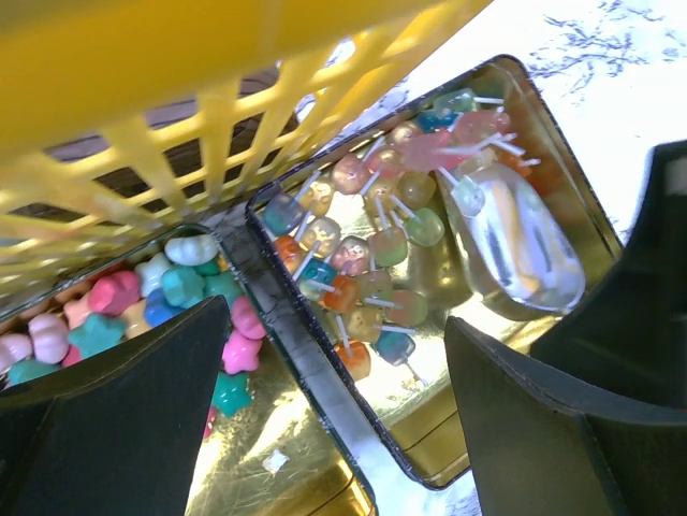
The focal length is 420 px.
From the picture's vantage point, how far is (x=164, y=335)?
0.351 ft

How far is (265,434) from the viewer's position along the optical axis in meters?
0.235

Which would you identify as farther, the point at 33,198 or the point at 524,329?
the point at 524,329

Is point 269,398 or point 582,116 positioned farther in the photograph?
point 582,116

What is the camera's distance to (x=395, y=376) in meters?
0.251

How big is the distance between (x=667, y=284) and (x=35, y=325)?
0.252 metres

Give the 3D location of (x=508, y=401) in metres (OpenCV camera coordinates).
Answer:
(0.030, 0.026, 0.079)

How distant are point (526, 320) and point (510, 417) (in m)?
0.202

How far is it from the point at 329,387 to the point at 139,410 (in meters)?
0.177

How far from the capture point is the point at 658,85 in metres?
0.306

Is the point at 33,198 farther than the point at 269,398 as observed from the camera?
No

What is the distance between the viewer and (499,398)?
83 millimetres

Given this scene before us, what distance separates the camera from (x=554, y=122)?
0.754ft

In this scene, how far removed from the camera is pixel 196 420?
109mm

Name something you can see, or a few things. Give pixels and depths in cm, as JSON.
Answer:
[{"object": "lollipops", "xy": [376, 285], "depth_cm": 24.2}]

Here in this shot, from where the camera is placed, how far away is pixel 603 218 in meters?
0.230

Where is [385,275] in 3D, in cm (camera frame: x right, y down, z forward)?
(2.3, 0.7, 24.4)

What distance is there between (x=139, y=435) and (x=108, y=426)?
0.012 m
